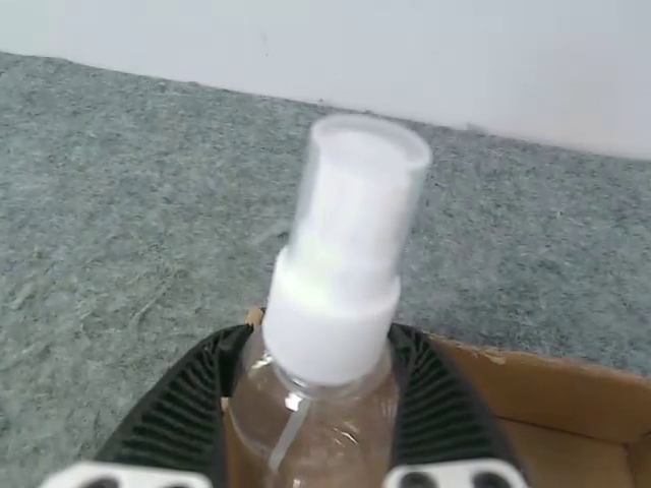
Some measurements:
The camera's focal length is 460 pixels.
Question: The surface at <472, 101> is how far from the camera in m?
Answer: 0.378

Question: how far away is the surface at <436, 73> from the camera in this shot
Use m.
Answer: 0.364

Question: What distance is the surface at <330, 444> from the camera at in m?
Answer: 0.109

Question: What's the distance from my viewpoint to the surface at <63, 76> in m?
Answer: 0.375

